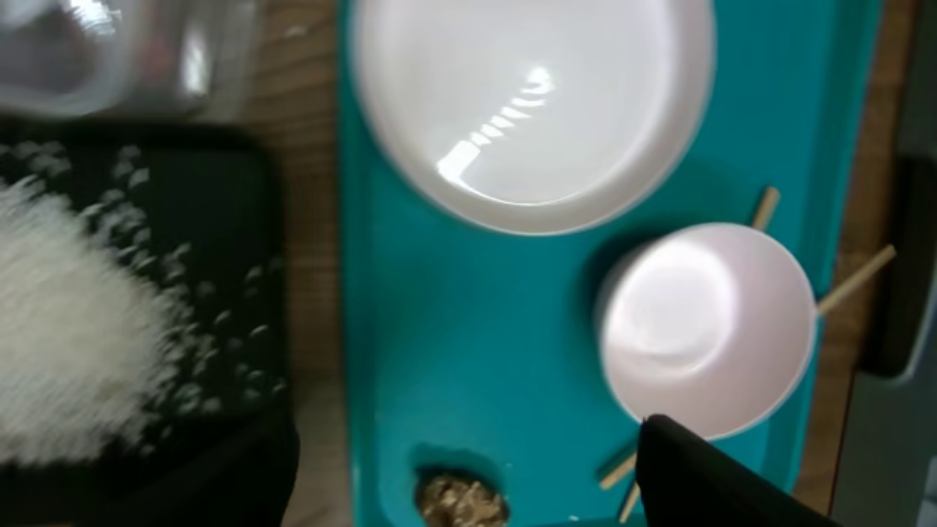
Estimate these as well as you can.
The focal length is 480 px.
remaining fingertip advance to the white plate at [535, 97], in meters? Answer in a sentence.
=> For the fingertips to be even with the white plate at [535, 97], the arm must advance 0.201 meters.
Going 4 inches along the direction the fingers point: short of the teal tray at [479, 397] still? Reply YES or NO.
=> YES.
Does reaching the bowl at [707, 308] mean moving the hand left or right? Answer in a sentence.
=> From the hand's current position, the bowl at [707, 308] is to the right.
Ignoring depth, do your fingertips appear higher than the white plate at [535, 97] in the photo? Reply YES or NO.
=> NO.
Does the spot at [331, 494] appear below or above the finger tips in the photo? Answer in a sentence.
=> The spot at [331, 494] appears below the finger tips in the photo.
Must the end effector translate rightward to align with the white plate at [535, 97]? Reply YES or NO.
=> YES.
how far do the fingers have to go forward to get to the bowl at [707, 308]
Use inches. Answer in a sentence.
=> The remaining forward travel before the fingers are even with the bowl at [707, 308] is 7.3 inches.
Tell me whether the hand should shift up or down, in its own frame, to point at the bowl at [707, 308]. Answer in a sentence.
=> In the gripper frame, pointing straight at the bowl at [707, 308] requires the gripper to move down.
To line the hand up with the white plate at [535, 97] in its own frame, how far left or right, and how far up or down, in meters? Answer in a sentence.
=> In the gripper frame, pointing the fingers straight at the white plate at [535, 97] calls for a shift of 0.036 meters to the right and 0.040 meters up.
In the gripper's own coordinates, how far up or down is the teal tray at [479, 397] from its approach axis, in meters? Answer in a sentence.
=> For the arm to point straight at the teal tray at [479, 397], its up/down shift in gripper coordinates is 0.128 meters down.
